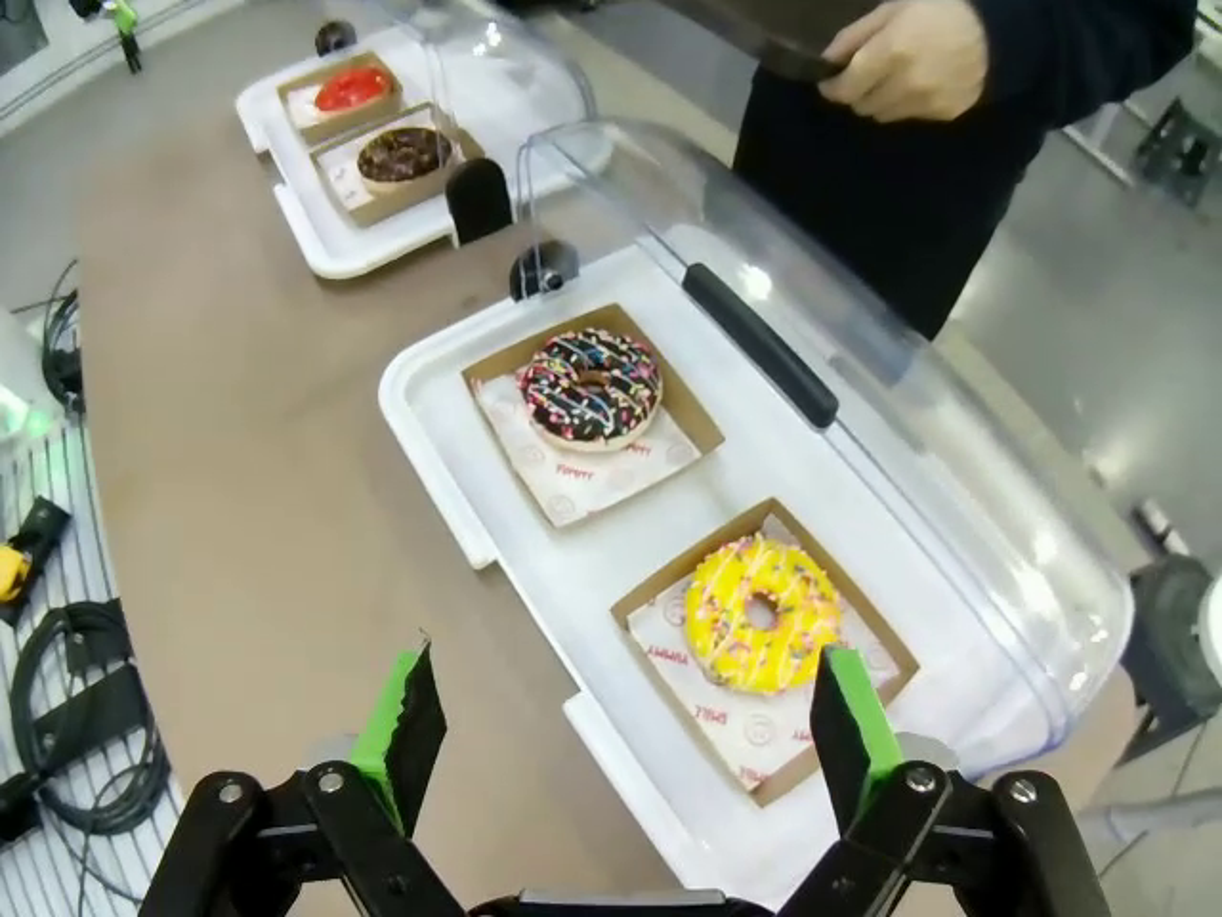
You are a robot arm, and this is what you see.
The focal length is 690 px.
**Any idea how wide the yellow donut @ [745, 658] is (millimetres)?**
My estimate is 90mm.

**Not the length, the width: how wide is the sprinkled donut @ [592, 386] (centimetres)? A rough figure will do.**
Around 10cm across.

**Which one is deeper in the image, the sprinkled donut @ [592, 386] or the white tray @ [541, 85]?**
the white tray

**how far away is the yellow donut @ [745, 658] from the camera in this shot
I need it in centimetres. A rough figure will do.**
Roughly 38cm.

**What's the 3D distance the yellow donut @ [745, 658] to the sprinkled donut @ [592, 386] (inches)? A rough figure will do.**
That's roughly 8in.

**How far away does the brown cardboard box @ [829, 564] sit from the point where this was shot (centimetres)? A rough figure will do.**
It's roughly 41cm from the lens.

